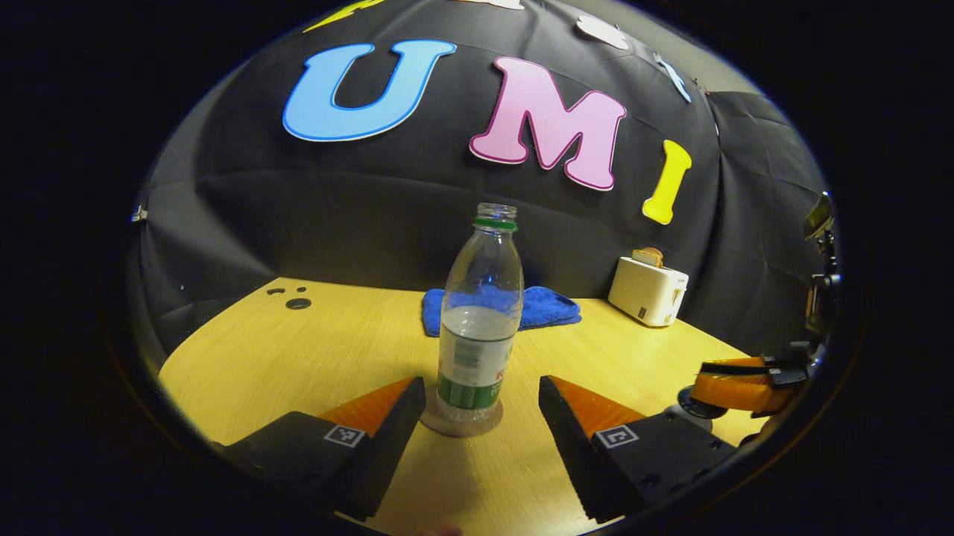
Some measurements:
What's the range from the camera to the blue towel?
49.7 cm
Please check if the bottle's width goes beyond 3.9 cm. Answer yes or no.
yes
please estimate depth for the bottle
16.6 cm
